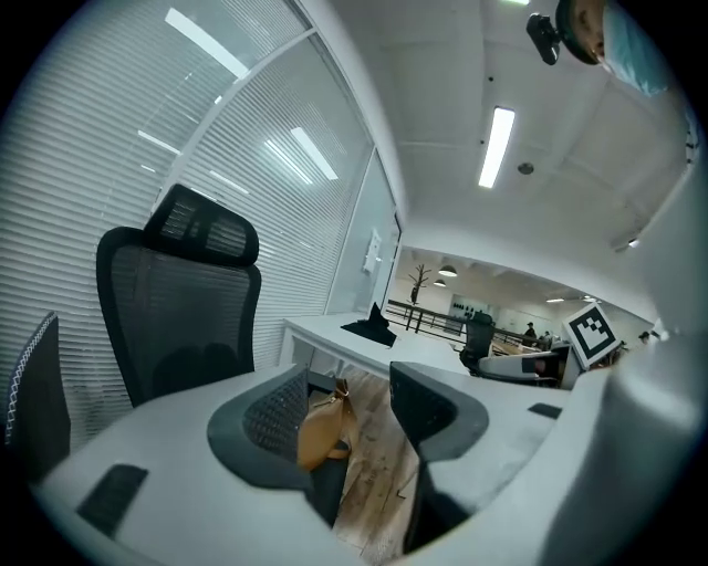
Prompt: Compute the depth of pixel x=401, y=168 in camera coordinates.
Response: 213.0 cm

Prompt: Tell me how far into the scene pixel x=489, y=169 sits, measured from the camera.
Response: 145.4 cm

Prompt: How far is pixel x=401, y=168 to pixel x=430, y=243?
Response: 153.7 cm

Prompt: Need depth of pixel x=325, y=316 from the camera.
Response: 122.7 cm

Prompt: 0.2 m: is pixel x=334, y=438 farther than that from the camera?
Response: yes

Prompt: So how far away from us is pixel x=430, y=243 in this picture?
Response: 305.2 cm

